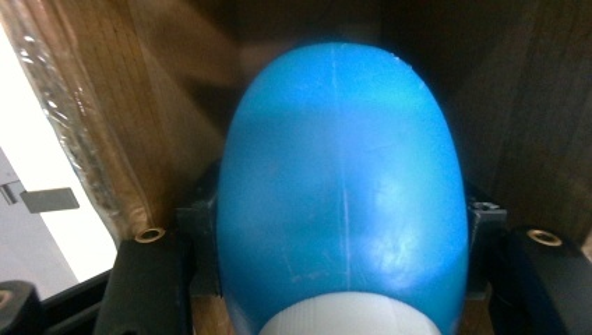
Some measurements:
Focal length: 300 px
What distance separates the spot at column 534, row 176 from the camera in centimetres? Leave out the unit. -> 7.8
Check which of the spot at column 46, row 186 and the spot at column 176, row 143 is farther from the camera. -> spot at column 46, row 186
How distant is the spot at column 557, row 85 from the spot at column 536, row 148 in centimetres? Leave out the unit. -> 1.6
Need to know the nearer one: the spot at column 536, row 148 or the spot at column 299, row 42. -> spot at column 536, row 148
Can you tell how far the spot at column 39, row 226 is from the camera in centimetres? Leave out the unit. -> 31.1
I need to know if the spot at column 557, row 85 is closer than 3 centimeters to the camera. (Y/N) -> N
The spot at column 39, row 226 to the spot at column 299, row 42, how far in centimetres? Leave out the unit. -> 32.4
